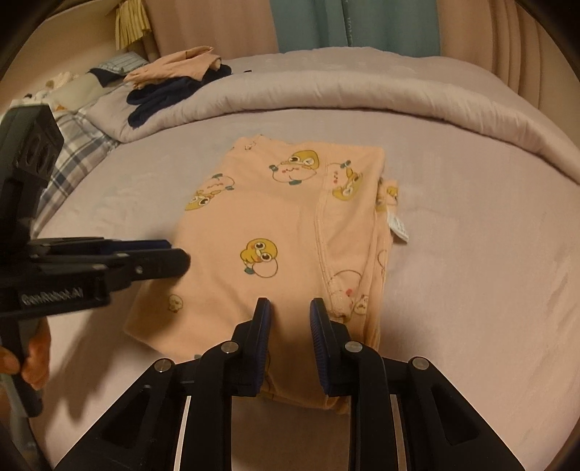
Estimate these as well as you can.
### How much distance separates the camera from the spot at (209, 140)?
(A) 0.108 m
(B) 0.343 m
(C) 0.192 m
(B)

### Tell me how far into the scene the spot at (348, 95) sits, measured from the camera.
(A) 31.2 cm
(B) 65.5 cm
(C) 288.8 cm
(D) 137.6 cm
(A)

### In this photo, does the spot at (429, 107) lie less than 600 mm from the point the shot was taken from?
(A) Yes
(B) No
(A)

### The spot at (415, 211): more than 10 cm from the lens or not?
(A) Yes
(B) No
(A)

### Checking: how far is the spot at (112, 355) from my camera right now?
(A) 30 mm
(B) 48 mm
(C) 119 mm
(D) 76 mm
(C)

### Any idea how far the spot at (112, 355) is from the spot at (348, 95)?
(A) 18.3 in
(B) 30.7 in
(A)

